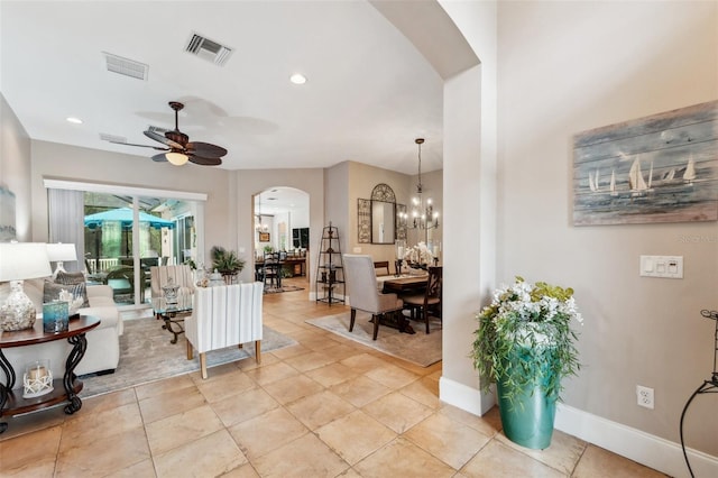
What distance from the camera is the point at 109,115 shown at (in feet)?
12.9

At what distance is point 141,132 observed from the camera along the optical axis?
4.59 metres

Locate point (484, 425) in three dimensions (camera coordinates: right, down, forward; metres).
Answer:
(0.88, 1.31, 2.07)

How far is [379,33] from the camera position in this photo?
2.43m

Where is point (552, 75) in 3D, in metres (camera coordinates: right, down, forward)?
(1.33, -1.12, 2.02)

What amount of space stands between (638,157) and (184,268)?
593cm

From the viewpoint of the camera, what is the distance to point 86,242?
545 cm

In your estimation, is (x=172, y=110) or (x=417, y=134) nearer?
(x=172, y=110)

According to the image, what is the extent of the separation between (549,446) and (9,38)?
5.10 meters

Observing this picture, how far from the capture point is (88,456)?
5.97 feet

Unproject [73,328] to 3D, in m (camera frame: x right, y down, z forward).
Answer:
(-2.20, 0.69, 2.28)

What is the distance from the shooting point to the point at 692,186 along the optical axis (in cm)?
155

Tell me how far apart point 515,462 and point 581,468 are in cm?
35

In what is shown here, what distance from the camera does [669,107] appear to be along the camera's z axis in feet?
5.31

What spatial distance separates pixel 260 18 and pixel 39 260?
8.04 feet

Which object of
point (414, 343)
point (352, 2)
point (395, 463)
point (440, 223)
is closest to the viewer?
point (395, 463)

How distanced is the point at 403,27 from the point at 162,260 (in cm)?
647

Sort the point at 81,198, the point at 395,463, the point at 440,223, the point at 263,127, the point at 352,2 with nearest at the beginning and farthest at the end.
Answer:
1. the point at 395,463
2. the point at 352,2
3. the point at 263,127
4. the point at 81,198
5. the point at 440,223

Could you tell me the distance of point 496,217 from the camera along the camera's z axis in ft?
7.52

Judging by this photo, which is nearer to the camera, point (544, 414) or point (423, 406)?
point (544, 414)

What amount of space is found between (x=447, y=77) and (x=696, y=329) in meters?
2.23

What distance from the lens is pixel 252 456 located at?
1.80m

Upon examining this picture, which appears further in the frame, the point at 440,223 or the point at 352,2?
the point at 440,223
